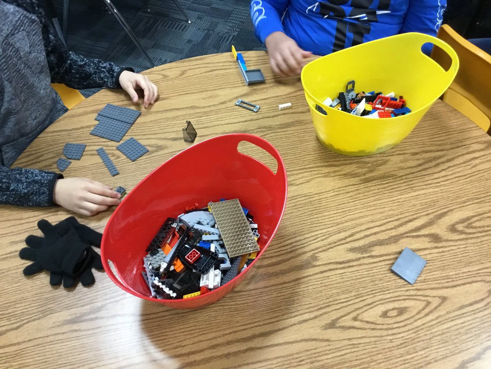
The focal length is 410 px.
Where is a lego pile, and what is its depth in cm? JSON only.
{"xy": [201, 250], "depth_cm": 73.3}
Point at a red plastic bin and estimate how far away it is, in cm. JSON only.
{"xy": [189, 189], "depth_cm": 79.8}
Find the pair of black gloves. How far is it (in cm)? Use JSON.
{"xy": [64, 253], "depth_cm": 72.6}
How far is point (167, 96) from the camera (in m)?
1.001
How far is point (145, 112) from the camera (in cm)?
97.3
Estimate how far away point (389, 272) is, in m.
0.728
